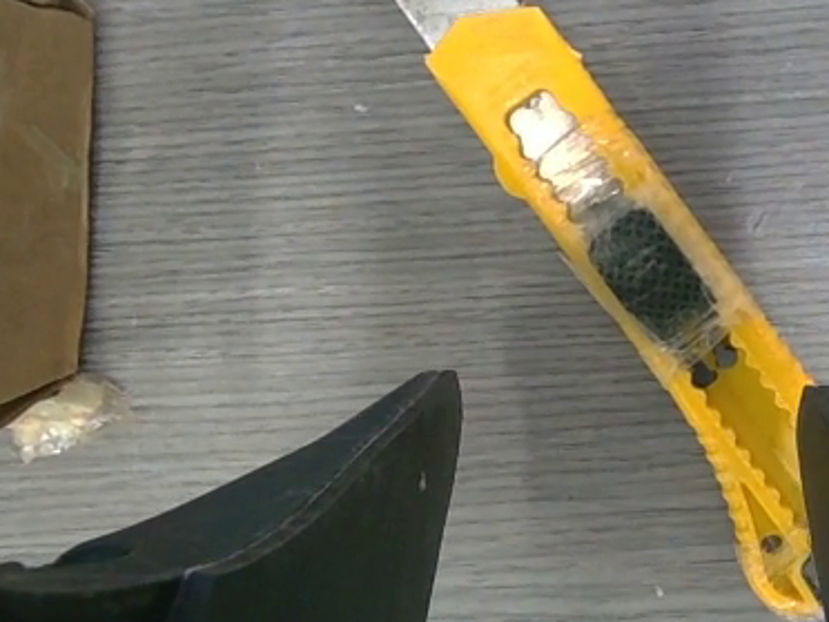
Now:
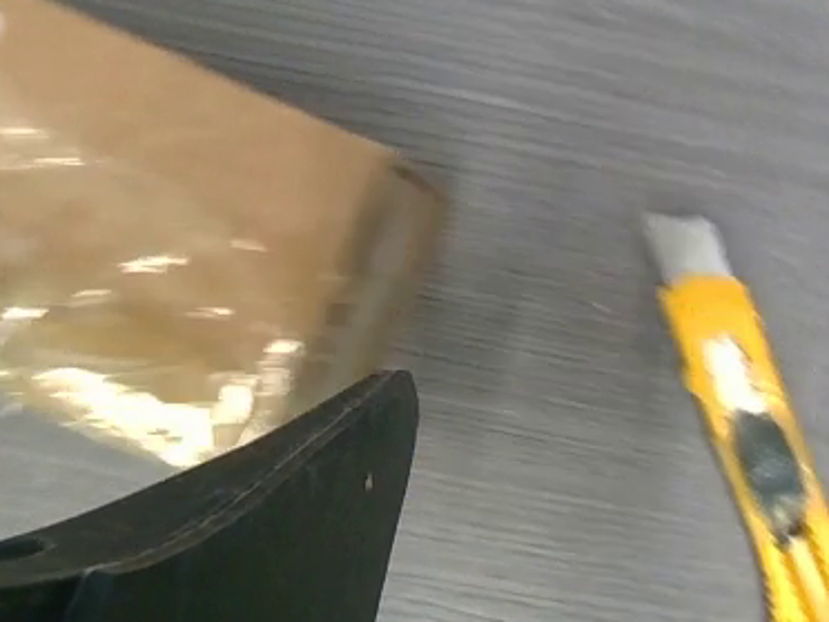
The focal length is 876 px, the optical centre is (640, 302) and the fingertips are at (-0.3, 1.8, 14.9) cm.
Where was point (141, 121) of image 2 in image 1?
out of view
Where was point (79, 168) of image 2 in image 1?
out of view
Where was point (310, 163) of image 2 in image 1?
out of view
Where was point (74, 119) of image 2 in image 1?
out of view
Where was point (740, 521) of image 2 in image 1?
[635, 356]
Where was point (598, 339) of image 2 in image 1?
[373, 155]
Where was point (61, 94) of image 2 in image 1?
out of view
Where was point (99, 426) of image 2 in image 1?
out of view
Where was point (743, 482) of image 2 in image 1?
[623, 307]
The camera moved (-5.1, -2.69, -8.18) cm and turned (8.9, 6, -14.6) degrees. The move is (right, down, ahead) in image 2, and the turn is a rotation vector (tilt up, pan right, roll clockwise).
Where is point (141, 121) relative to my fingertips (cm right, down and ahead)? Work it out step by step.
Match in image 1: out of view, so can't triangulate
Depth by eye ≈ 16.4 cm
Right of the camera ≈ -9.5 cm
Down from the camera ≈ -3.4 cm
From the fingertips = (right, down, depth) − fingertips = (-9.5, -3.4, 16.4) − (-0.3, 1.8, 14.9) = (-9.2, -5.2, 1.5) cm
Between the fingers? no
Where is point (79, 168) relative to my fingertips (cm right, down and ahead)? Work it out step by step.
Match in image 1: out of view, so can't triangulate
Depth by eye ≈ 16.3 cm
Right of the camera ≈ -10.6 cm
Down from the camera ≈ -2.5 cm
From the fingertips = (right, down, depth) − fingertips = (-10.6, -2.5, 16.3) − (-0.3, 1.8, 14.9) = (-10.3, -4.3, 1.4) cm
Between the fingers? no
